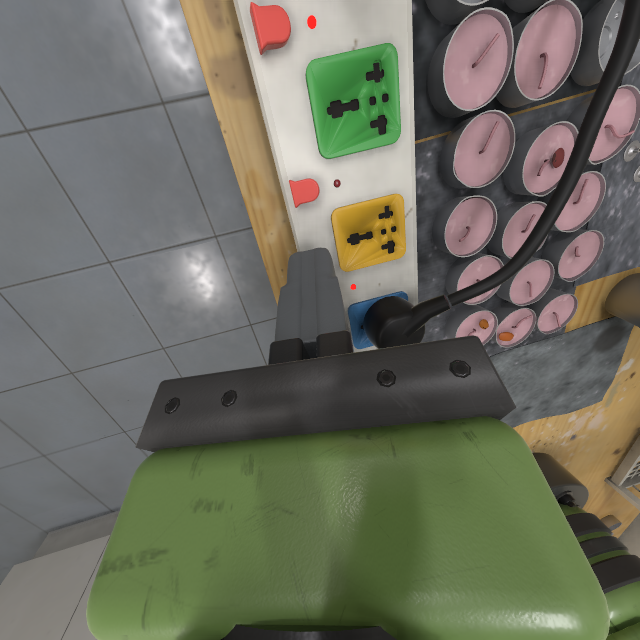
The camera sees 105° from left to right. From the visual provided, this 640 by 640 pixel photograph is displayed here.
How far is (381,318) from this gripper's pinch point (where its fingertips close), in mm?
46

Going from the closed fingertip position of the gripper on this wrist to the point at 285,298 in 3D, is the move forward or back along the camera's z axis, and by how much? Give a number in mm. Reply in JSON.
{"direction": "back", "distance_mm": 33}

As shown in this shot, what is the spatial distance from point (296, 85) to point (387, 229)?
77 mm

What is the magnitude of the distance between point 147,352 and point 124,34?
930 mm

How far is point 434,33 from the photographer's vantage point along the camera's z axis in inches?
5.03

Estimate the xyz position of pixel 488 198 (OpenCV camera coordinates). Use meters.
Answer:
(0.108, -0.078, 0.156)

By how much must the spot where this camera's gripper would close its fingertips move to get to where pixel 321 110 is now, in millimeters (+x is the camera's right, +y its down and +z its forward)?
(2, -72, -20)

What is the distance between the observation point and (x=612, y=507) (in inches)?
20.49

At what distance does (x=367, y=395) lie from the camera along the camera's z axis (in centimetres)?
6.0

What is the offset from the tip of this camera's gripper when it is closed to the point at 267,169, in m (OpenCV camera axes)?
(-0.029, -0.066, 0.012)

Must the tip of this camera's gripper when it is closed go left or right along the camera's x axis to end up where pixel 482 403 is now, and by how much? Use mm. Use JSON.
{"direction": "right", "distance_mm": 38}

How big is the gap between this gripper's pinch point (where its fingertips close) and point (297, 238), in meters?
0.026

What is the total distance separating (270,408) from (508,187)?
0.211m

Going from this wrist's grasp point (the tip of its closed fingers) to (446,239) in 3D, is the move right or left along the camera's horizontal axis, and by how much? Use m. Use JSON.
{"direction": "right", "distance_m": 0.088}

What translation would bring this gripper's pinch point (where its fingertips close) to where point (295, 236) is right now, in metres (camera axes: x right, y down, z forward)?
(-0.012, -0.025, 0.007)

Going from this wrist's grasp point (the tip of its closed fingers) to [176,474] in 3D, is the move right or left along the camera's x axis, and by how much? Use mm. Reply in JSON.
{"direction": "left", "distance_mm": 32}

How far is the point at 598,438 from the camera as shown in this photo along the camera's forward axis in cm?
36.8

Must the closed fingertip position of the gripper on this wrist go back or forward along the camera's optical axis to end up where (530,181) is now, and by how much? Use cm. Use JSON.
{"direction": "forward", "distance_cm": 2.9}

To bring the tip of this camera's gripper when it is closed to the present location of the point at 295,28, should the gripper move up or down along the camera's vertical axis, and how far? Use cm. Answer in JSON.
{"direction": "up", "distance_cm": 9.5}

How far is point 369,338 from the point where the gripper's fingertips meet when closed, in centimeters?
5.5
